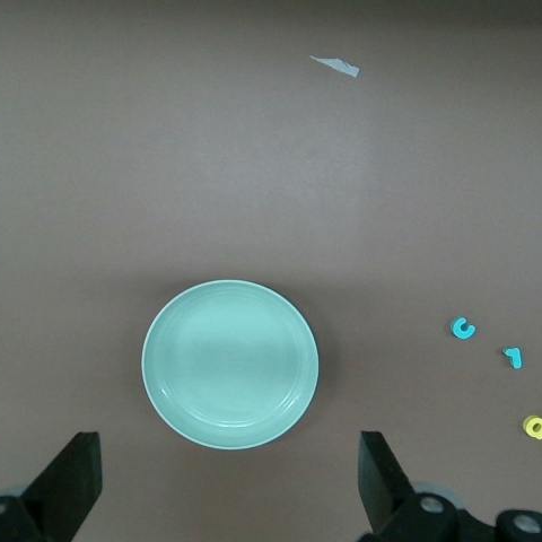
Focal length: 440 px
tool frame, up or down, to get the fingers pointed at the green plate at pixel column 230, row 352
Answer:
down
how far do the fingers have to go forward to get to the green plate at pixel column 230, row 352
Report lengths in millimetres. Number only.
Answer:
342
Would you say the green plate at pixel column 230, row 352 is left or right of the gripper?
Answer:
left
